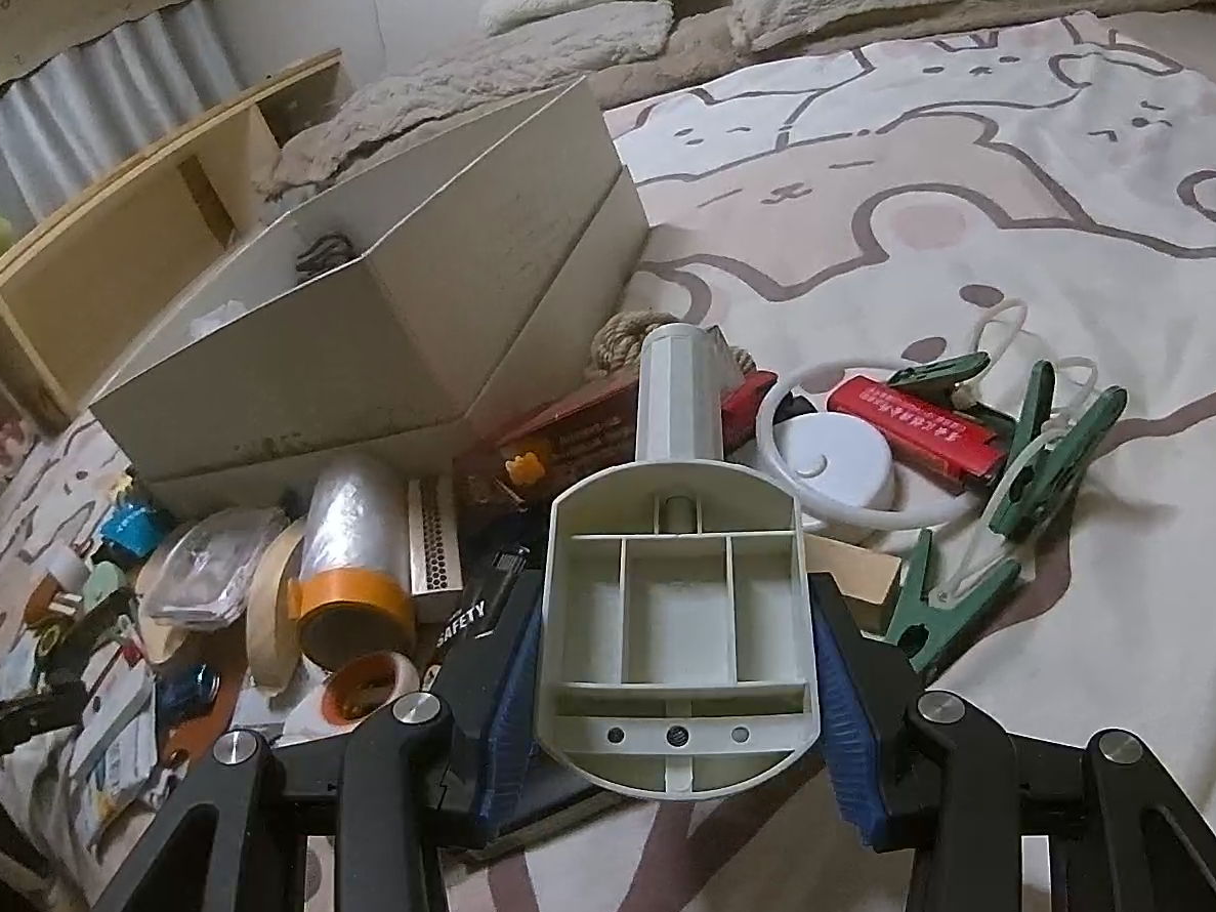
> Looking from the camera, where would a wedge on the round handle stop it from drifting sideways into the red lighter, left or right?
a) left b) right
b
> To guard the round handle against a sideways collision with the red lighter, on which side of the round handle should a bumper go, left or right?
a) left b) right
b
> Sorting by position in the frame with the highest in the image listed first, which of the round handle or the white round charger comes first?
a) the white round charger b) the round handle
a
> To slide the white round charger to the horizontal centre of the photo, which way should it move, right or left?
a) right b) left
b
> Relative to the round handle, does the white round charger belong to the foreground or the background of the shot?
a) the background b) the foreground
a
